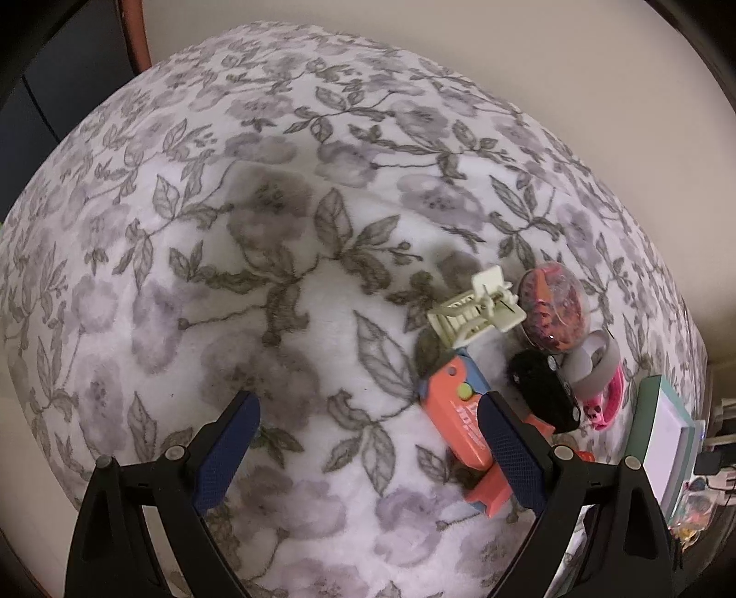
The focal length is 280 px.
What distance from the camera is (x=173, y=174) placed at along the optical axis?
0.589ft

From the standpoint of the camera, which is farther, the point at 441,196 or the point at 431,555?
the point at 441,196

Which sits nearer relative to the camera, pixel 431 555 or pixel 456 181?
pixel 431 555

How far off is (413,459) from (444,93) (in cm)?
38.8

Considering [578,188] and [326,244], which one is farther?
[578,188]

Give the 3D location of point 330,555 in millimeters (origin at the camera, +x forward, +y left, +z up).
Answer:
(129, 22, -150)

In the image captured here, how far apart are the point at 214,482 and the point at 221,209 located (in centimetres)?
18.0

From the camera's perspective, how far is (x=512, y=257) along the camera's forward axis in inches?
8.04

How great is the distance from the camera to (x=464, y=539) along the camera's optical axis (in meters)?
0.14

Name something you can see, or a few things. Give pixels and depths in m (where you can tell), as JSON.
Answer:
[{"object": "toy gun", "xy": [456, 414], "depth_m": 0.145}, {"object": "box", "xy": [667, 442]}]

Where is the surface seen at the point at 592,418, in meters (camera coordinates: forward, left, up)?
(0.172, -0.192, -0.087)

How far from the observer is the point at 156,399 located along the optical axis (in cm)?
13.8

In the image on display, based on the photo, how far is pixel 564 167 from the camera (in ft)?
0.87

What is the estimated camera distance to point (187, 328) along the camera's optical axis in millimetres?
153

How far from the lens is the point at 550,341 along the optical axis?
0.17 meters

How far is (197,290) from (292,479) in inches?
5.21

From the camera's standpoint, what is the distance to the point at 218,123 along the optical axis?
204 mm

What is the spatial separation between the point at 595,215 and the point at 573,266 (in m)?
0.12
